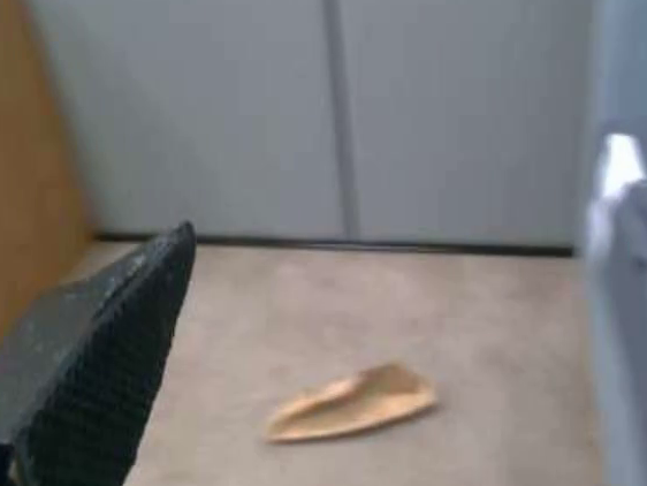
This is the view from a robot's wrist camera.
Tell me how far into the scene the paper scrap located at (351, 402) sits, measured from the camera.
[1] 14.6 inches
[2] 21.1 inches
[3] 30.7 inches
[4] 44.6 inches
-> 3
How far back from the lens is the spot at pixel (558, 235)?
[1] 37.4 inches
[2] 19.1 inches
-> 1
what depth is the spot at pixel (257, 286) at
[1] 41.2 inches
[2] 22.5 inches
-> 1
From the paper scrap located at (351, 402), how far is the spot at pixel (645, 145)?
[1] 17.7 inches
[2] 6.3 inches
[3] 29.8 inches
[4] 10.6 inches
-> 1
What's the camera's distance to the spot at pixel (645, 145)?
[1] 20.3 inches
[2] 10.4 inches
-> 1
